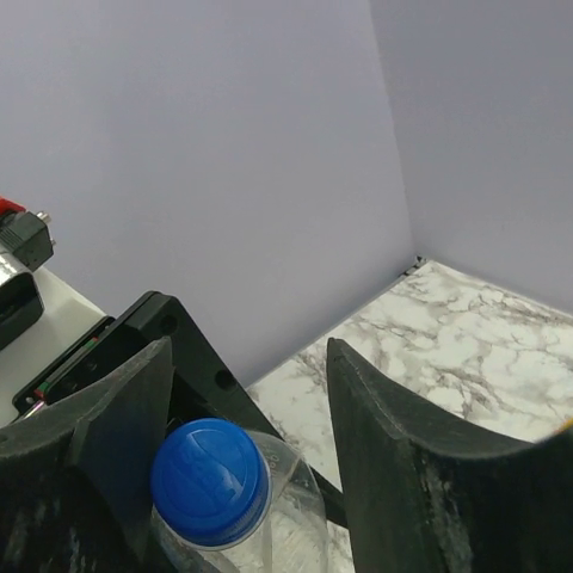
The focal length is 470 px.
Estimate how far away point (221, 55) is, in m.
0.659
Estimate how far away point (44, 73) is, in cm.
55.8
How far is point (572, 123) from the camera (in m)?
0.606
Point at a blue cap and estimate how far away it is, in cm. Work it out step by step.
Location: (208, 470)
Edges: (175, 430), (244, 535)
Size in the image = √((244 − 175)² + (535 − 430)²) = 126 px
Real size ≈ 3.1 cm
Distance = focal length × real size ÷ size in the image = 470 × 3.1 ÷ 126 = 11.6 cm
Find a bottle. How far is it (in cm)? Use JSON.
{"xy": [236, 496], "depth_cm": 11.2}
